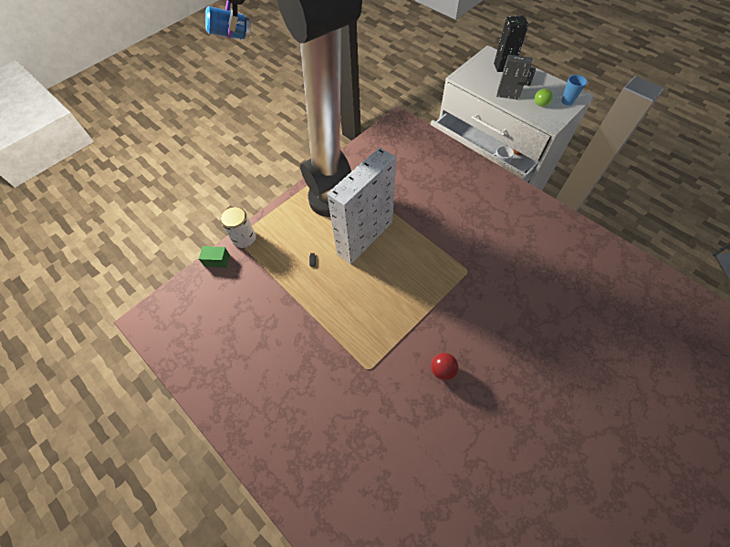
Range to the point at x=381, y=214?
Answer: ~1.132 meters
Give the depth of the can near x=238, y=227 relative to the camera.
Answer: ~1.113 meters
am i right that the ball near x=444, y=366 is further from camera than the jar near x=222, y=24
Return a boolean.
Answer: false
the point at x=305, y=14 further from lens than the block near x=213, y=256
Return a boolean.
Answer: false
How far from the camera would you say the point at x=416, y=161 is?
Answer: ~1.358 meters
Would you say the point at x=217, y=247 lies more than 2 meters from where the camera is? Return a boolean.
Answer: false
